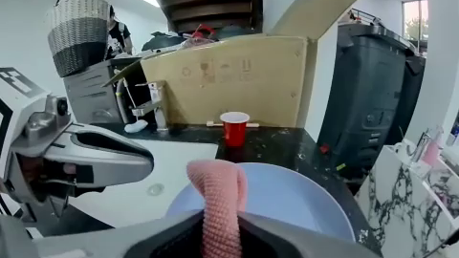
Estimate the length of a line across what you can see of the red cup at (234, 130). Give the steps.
True size: about 9.6 cm
Edges: (234, 112), (234, 146)
Apparent size = 146 - 112 = 34 px
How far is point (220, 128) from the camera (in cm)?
49.6
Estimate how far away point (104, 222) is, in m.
0.197
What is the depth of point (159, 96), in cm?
44.2
